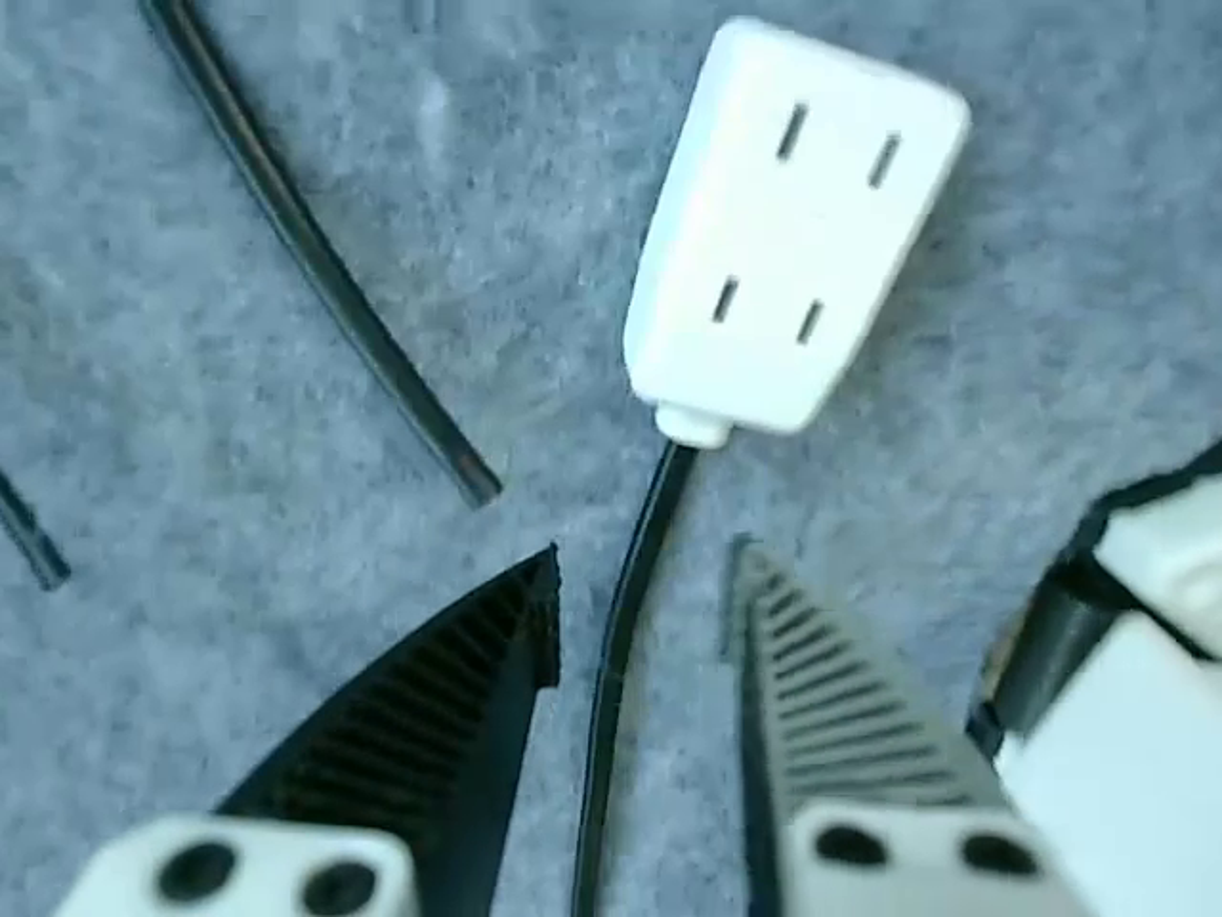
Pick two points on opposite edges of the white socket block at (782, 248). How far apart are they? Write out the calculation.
Physical size ~ 5.4 cm
Endpoints: (714, 447), (851, 52)
Size in pixels = sqrt((851 - 714)**2 + (447 - 52)**2) = 418 px
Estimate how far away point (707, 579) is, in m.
0.150
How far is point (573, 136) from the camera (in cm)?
11.4
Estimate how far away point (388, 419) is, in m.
0.131
